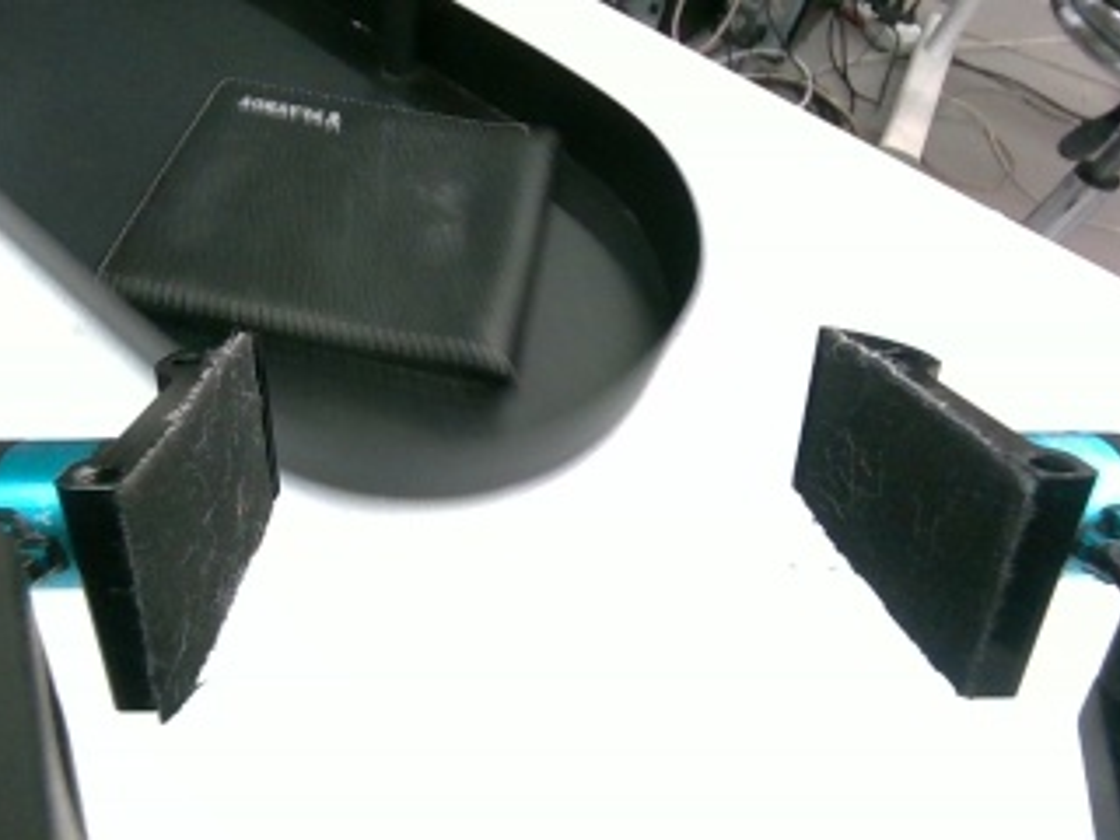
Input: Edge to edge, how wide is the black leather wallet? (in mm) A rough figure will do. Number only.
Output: 110
